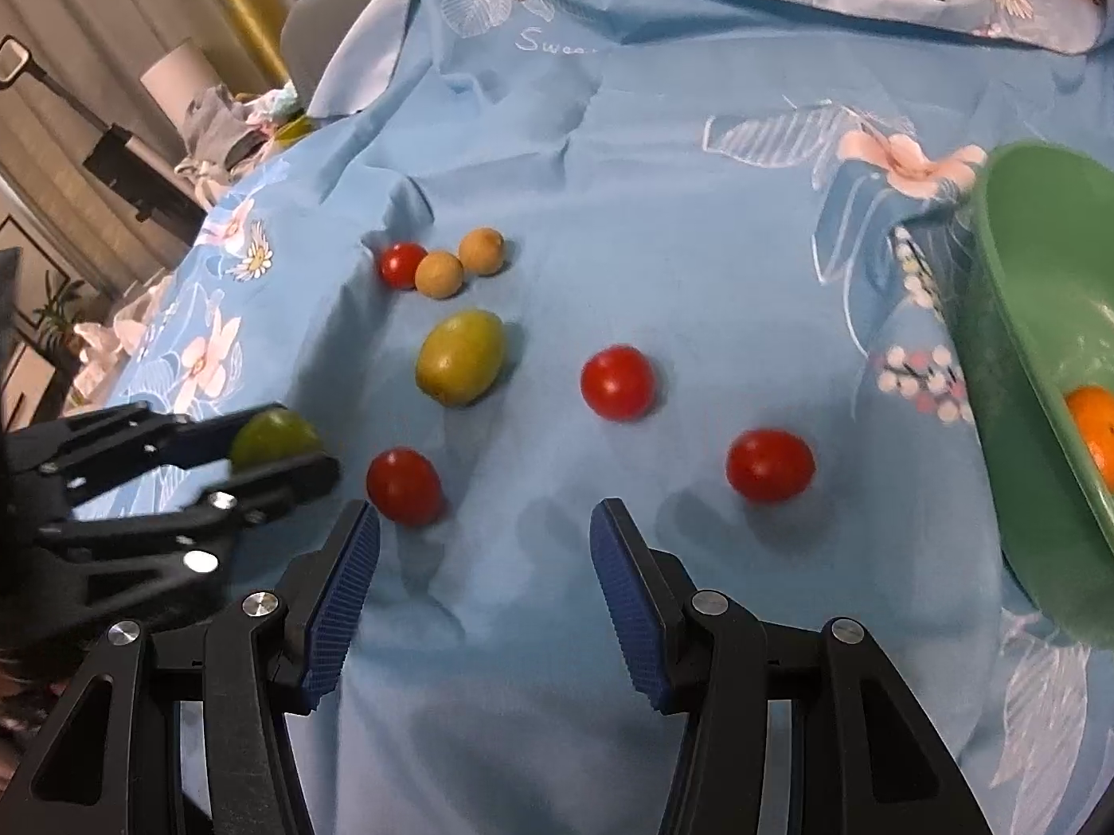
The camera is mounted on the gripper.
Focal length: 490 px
Query: With the photo rotated by two full turns, is the red tomato located at <768, 463> to the left or right of the yellow fruit located at <440, 276>?
Result: right
Query: If paper is unrolled rightward across the image from beyond both, which of the red tomato located at <768, 463> or the yellow fruit located at <440, 276> vanishes under it second?
Result: the red tomato
